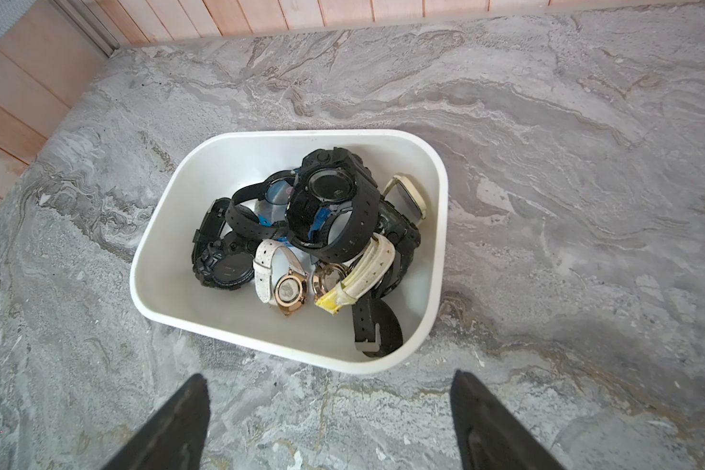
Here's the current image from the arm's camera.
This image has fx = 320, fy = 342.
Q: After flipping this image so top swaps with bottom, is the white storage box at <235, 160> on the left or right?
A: Left.
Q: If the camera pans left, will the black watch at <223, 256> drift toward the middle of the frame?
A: Yes.
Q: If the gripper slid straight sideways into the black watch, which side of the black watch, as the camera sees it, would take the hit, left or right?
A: Right.
